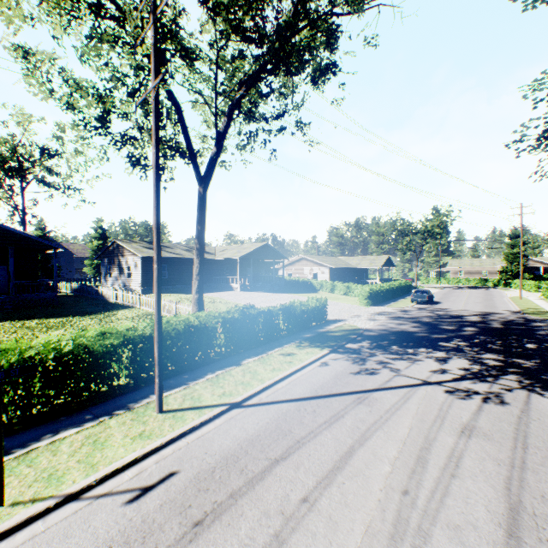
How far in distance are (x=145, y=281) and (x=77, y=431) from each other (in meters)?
25.5

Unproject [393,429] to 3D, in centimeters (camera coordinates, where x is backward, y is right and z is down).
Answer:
(-689, 301, 391)

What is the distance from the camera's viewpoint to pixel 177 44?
43.4 feet

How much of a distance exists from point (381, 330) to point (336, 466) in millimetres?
13495

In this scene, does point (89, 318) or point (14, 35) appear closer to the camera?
point (14, 35)

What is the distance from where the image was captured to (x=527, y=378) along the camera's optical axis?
397 inches

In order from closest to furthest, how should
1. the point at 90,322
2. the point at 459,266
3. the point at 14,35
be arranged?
the point at 14,35
the point at 90,322
the point at 459,266

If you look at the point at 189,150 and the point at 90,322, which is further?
the point at 90,322

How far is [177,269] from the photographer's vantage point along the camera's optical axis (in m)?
33.5

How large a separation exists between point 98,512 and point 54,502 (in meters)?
0.81

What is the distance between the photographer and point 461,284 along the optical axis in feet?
228

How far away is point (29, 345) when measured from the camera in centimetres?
752

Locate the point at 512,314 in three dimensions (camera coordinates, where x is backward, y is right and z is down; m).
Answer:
(-23.83, 20.74, 3.54)

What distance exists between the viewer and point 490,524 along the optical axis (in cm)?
431

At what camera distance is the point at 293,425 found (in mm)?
7129

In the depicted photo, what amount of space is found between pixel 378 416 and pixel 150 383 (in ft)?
24.6

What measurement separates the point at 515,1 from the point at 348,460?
10.3 m

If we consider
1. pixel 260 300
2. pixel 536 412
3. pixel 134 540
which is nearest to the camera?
pixel 134 540

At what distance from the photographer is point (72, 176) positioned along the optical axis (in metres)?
39.7

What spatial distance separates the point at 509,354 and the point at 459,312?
1339cm

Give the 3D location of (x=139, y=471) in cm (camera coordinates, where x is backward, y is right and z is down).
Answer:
(-554, -273, 399)

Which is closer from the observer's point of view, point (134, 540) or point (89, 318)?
point (134, 540)

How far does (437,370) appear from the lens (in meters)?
10.9
